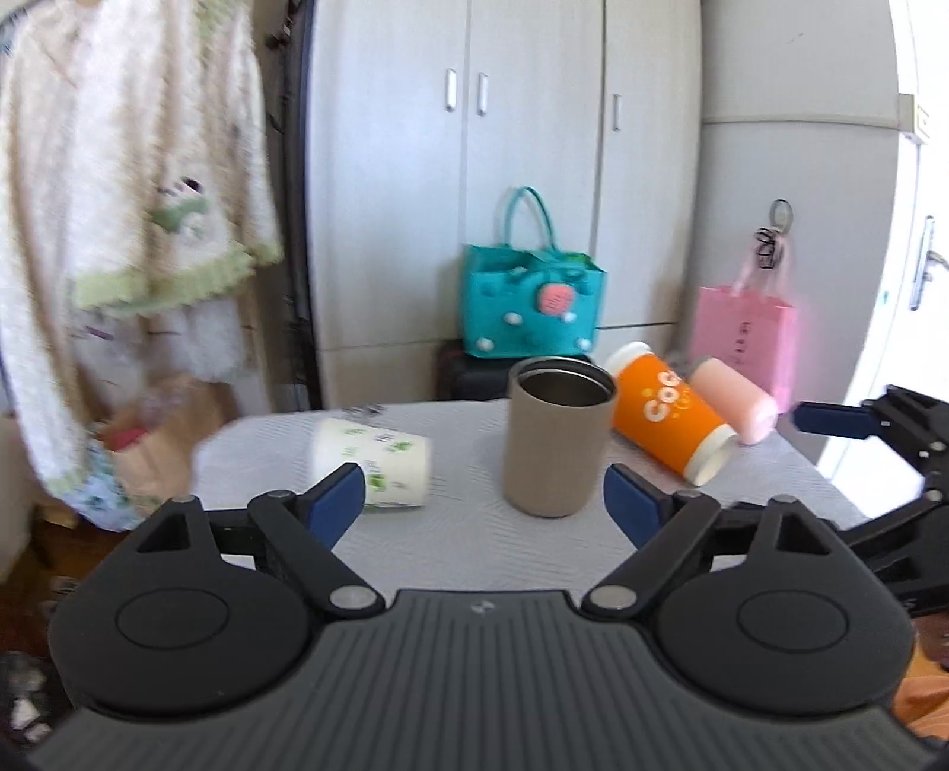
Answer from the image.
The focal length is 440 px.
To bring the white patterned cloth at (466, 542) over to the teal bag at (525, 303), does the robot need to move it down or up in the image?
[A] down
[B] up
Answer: [B]
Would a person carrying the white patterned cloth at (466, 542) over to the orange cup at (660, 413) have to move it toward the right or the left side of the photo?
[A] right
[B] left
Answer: [A]
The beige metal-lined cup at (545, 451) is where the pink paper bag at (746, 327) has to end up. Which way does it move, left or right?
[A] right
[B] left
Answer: [B]
